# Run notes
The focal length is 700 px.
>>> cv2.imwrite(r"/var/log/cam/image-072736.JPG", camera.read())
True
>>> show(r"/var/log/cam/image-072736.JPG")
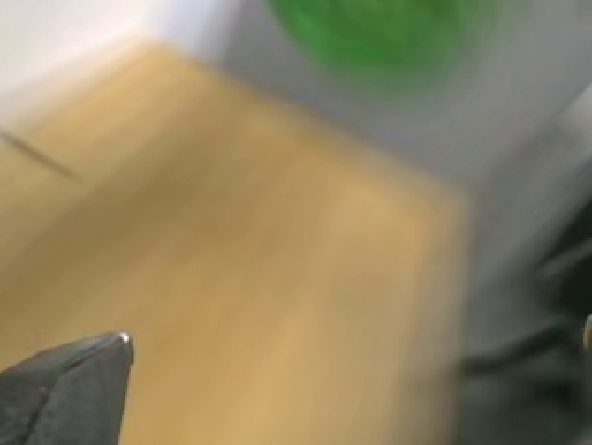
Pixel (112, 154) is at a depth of 43.9 cm.
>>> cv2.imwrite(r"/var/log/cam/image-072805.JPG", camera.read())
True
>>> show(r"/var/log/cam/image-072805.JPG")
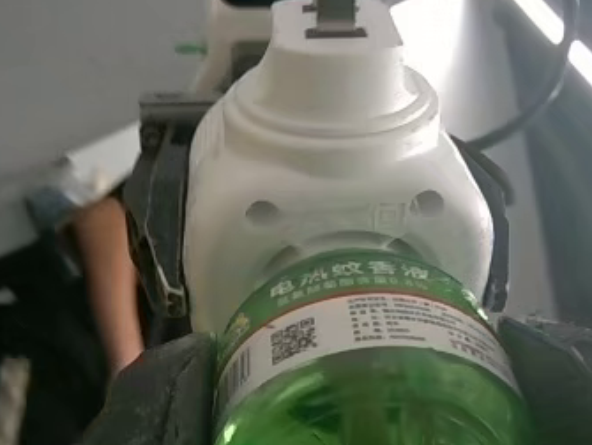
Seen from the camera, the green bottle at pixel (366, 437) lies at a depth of 7.9 cm.
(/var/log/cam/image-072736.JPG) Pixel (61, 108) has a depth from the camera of 45.6 cm.
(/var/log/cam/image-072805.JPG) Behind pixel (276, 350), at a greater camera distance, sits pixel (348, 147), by 2.4 cm.
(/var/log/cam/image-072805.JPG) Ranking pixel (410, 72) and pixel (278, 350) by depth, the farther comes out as pixel (410, 72).
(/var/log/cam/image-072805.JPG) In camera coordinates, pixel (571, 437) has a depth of 7.4 cm.
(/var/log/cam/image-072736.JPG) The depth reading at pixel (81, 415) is 8.0 cm.
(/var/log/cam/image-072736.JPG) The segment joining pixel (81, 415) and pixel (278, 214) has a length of 39.0 cm.
